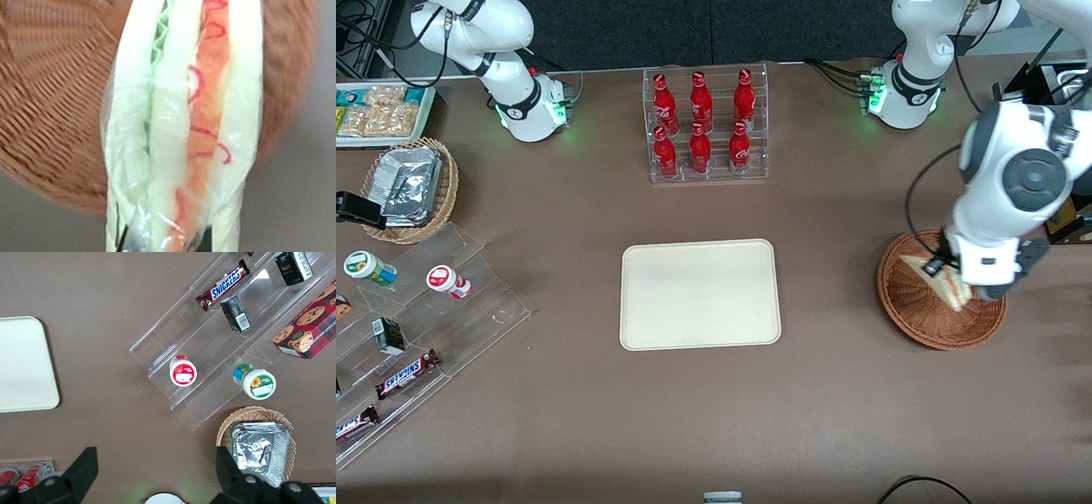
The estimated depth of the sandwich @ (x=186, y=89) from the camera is 0.166m.
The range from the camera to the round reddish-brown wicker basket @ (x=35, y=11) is 0.423m.
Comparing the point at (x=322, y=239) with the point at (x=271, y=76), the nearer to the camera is the point at (x=271, y=76).
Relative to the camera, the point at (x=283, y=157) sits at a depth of 0.413m.
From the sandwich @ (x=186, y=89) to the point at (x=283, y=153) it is 0.264m.
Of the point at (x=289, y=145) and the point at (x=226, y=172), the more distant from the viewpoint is the point at (x=289, y=145).
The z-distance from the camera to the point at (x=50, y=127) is 0.441m.
